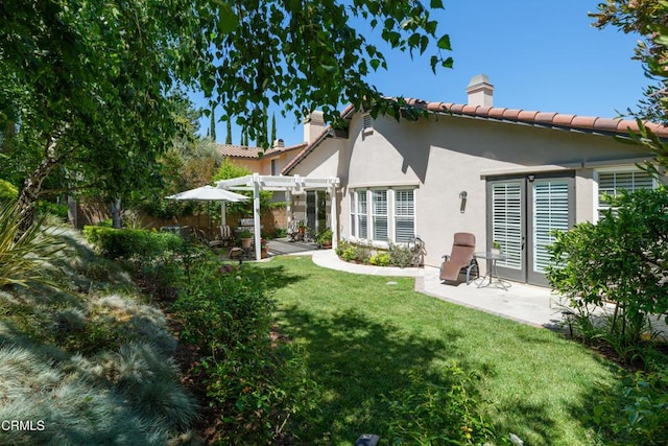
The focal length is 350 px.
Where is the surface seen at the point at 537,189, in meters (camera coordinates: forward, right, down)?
(9.08, 5.30, -0.87)

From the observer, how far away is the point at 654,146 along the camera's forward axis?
1.32 m

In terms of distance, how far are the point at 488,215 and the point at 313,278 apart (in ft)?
18.2

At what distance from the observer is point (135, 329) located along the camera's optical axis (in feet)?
14.8

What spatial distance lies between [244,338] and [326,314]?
3.34 meters

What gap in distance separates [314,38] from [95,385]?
3431mm

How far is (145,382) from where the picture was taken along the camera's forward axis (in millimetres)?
3371

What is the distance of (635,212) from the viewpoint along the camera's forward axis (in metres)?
4.61

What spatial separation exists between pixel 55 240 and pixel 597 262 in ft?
31.5

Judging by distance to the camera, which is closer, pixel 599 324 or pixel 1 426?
pixel 1 426

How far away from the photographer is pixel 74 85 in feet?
10.5

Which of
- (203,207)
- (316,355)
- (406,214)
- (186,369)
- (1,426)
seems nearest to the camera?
(1,426)

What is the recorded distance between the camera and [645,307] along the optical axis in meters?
4.21

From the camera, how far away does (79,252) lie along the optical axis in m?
7.75

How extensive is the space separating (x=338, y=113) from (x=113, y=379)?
3.27 metres

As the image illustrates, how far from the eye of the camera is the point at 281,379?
344cm

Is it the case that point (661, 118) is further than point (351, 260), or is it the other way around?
point (351, 260)

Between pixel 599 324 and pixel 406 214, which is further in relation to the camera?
pixel 406 214

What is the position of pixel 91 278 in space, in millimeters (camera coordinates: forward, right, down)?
(6676, -4657, 1062)

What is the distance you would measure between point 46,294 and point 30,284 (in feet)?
1.22

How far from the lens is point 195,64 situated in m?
3.76

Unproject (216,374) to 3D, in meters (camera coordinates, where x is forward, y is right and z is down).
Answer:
(3.30, -1.11, 1.43)

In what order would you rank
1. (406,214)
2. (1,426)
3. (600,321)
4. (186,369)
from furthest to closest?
(406,214), (600,321), (186,369), (1,426)
